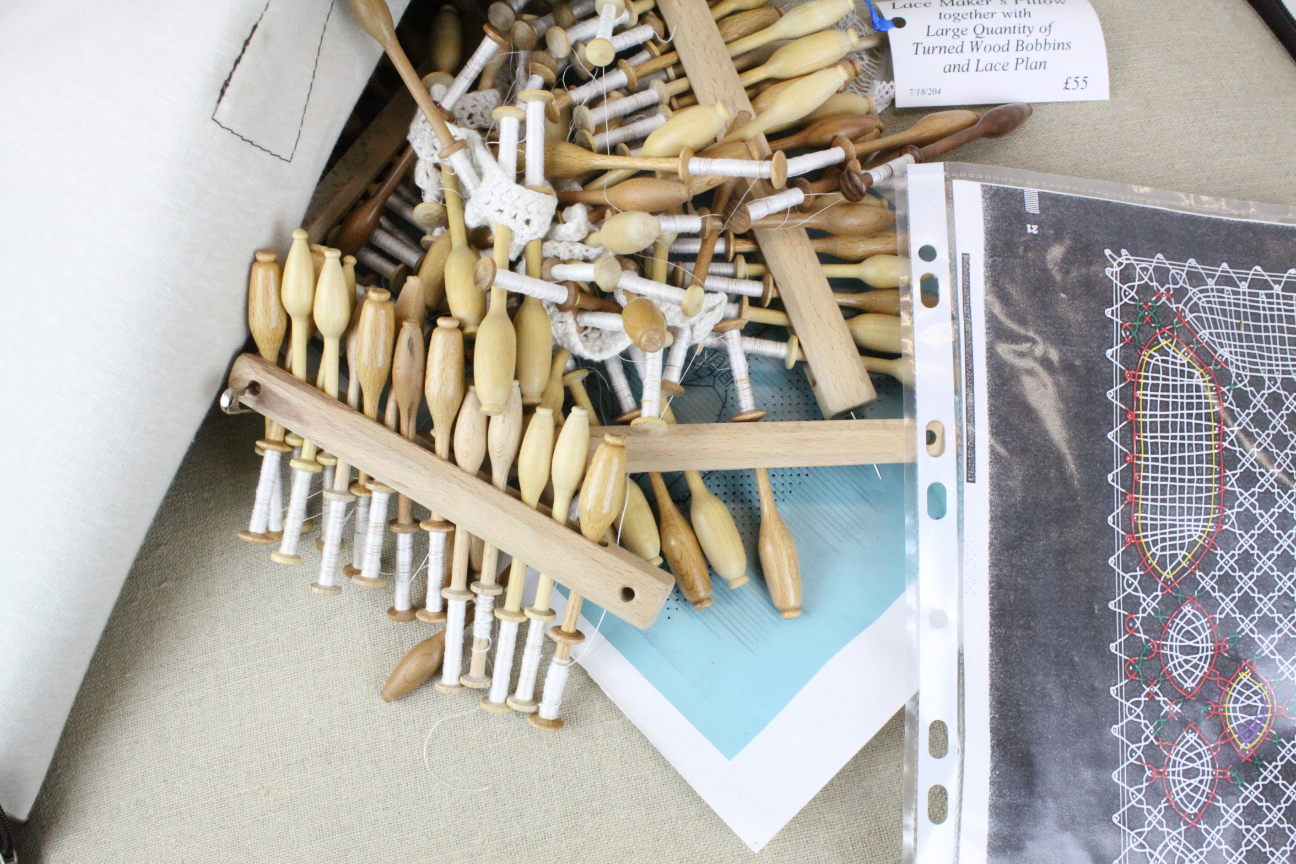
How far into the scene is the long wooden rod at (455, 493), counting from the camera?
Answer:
315mm
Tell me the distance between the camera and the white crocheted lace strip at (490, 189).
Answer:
309mm
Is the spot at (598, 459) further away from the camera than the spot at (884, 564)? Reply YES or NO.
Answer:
NO
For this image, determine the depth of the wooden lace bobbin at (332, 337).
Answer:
323mm
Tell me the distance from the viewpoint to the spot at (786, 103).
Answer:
358mm
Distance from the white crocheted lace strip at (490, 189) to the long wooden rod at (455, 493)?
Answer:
99mm
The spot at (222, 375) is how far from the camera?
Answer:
324mm
